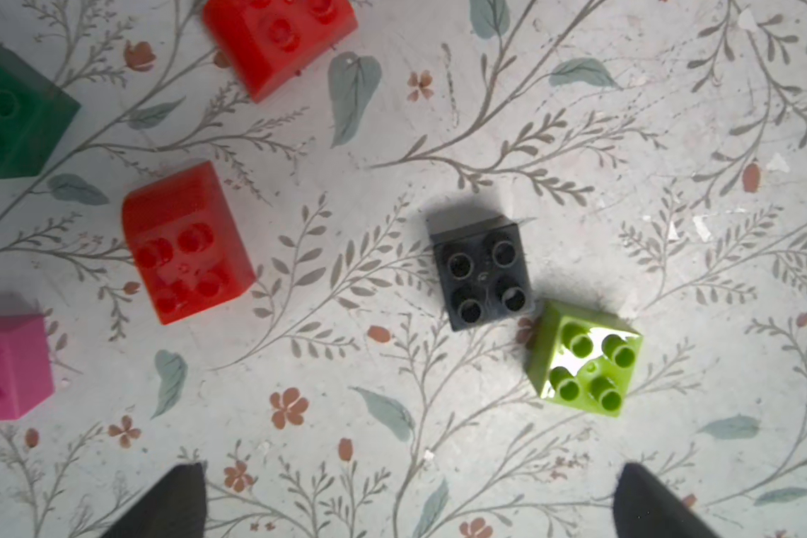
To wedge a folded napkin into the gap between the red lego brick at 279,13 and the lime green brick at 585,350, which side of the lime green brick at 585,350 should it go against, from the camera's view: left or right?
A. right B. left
B
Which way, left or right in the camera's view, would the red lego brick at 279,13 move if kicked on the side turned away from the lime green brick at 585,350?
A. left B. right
B
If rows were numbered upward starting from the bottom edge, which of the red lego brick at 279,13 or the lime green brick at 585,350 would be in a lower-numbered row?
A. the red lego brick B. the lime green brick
B
